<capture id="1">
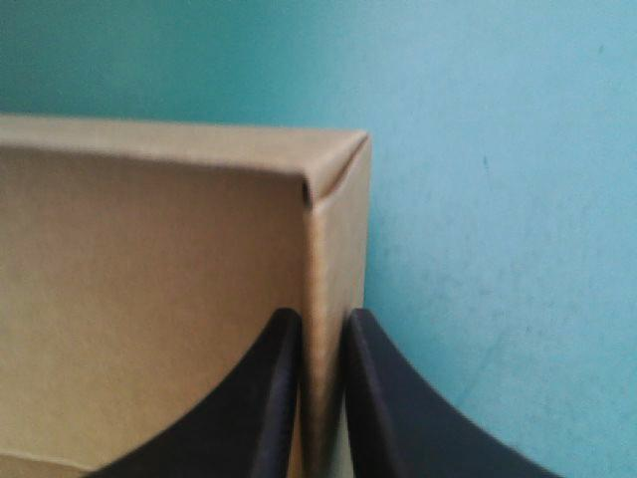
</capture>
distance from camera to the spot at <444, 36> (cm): 25.7
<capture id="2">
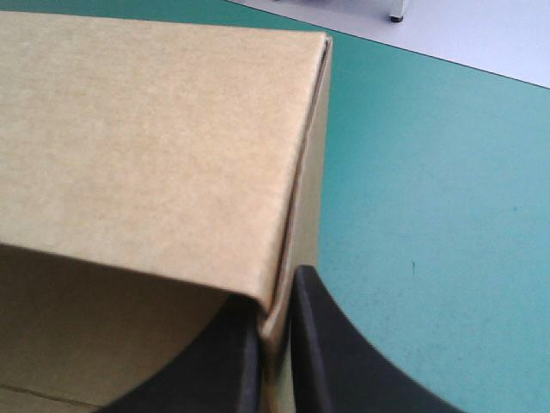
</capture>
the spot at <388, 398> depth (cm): 6.3
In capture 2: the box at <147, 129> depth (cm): 11.0
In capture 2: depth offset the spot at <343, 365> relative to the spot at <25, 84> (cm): -5.2
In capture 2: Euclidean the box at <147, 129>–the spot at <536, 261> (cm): 26.7
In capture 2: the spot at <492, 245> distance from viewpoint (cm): 28.4
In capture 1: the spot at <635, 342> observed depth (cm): 22.2
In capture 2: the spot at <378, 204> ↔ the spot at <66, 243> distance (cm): 24.9
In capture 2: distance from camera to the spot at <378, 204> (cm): 30.6
